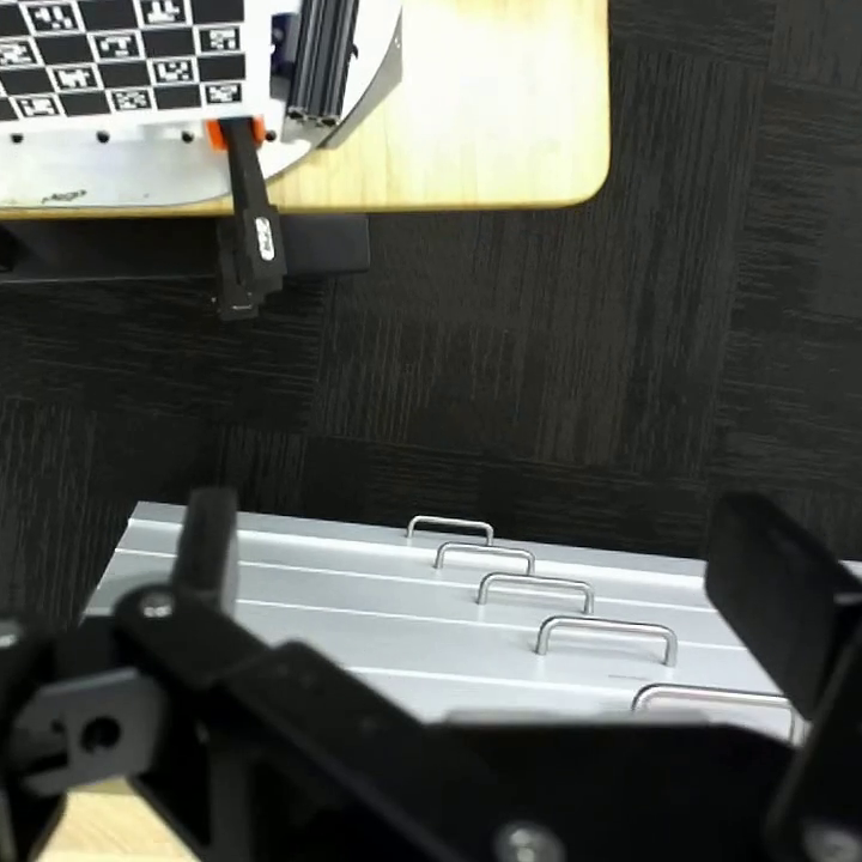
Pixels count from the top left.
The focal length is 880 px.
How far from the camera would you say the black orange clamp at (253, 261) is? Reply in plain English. Looking through the camera, the black orange clamp at (253, 261) is about 43cm away.
